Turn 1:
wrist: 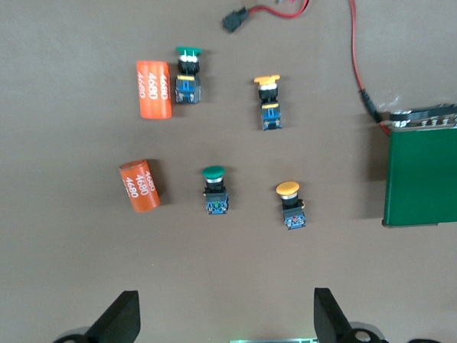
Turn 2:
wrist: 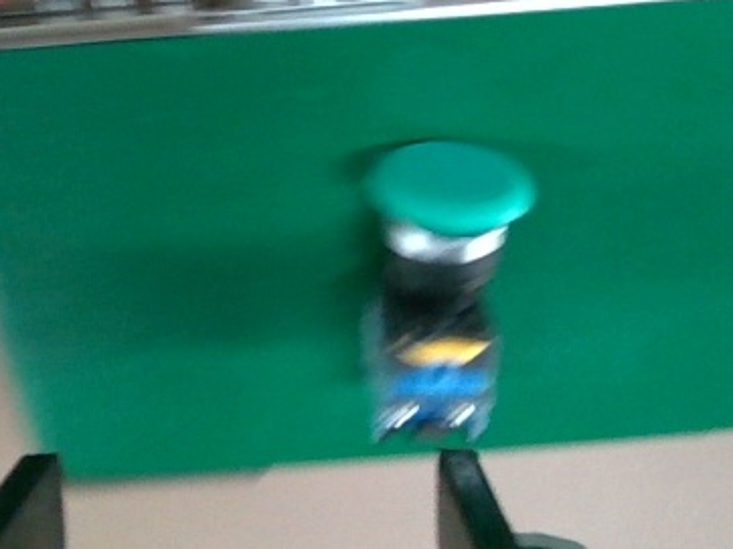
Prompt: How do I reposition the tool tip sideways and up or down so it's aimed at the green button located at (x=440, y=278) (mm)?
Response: Right by 47 mm / up by 33 mm.

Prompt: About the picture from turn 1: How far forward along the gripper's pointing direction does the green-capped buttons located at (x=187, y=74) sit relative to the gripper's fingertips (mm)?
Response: 286 mm.

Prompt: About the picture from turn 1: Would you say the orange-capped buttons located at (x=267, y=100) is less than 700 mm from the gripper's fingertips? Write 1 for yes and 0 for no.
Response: 1

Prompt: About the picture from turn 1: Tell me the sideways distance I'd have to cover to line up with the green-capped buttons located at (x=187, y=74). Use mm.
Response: Left by 77 mm.

